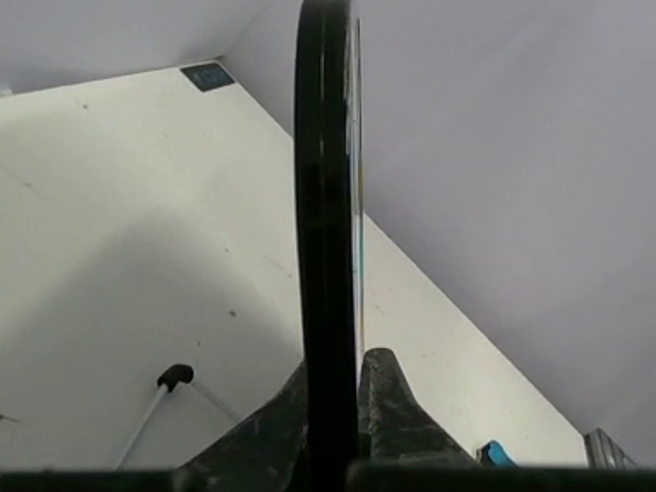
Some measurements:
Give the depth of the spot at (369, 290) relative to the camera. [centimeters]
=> 71.4 centimeters
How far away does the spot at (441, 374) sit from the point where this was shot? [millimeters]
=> 707 millimeters
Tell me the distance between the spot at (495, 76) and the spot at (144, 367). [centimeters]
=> 59.6 centimeters
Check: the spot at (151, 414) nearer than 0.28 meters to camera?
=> No
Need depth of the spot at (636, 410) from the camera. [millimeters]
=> 917 millimeters
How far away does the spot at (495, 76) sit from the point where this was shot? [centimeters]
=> 82.5 centimeters
